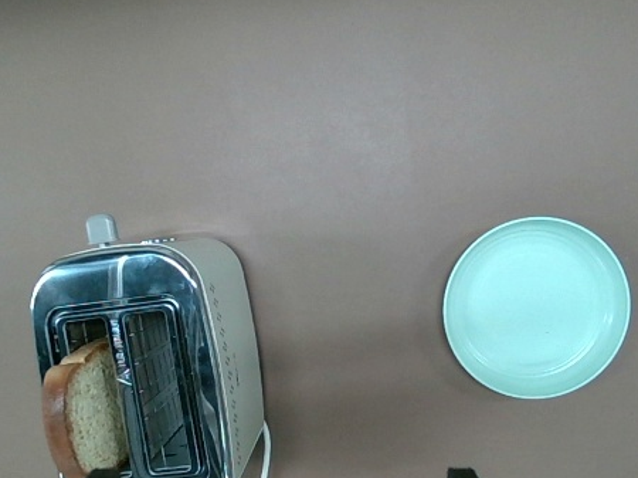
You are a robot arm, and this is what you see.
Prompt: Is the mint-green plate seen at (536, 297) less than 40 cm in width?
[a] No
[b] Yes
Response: b

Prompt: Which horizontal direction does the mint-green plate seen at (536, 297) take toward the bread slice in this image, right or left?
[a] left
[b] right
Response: a

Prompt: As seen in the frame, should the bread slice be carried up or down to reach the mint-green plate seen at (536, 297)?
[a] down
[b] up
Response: b

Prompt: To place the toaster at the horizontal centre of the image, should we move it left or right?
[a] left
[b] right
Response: b

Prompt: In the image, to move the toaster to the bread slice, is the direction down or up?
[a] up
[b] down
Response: b

